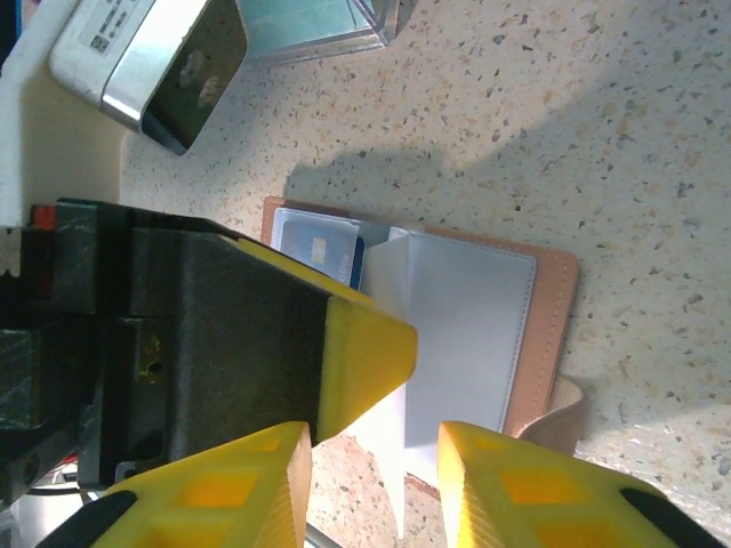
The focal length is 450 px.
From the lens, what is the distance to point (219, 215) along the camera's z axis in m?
0.275

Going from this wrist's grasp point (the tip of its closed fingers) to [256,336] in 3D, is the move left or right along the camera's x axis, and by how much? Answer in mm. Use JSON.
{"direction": "left", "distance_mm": 27}

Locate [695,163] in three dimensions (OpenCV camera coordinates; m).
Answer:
(0.092, -0.032, 0.124)

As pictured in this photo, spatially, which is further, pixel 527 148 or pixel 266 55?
pixel 266 55

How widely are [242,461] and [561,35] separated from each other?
0.511ft

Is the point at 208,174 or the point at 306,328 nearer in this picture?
the point at 306,328

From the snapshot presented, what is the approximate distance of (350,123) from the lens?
0.671 ft

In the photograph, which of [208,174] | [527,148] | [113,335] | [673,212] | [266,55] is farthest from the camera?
[208,174]

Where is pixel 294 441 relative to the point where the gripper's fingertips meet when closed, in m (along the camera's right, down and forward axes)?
(-0.014, -0.005, -0.013)

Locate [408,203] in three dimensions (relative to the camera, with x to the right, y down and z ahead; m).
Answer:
(0.017, -0.031, 0.186)

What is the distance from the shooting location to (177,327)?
10.2 centimetres

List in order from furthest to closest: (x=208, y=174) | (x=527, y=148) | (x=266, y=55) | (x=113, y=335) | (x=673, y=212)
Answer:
(x=208, y=174)
(x=266, y=55)
(x=527, y=148)
(x=673, y=212)
(x=113, y=335)

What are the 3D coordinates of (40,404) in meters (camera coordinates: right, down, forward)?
(-0.062, 0.024, 0.084)

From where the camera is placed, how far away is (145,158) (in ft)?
1.103

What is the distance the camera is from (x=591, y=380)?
0.143 metres

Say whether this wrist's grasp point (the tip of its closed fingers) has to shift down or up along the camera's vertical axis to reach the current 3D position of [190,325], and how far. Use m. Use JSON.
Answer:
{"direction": "up", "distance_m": 0.024}

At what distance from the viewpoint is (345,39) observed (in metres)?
0.204

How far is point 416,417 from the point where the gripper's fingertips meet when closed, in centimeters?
9.8

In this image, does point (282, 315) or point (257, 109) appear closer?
point (282, 315)

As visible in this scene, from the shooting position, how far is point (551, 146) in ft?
0.487

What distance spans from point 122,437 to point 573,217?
0.471 feet

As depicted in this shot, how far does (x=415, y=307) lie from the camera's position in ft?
0.604

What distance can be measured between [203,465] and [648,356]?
12.6cm

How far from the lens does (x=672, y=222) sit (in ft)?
0.419

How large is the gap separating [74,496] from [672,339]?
1.771ft

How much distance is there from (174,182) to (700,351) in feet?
1.005
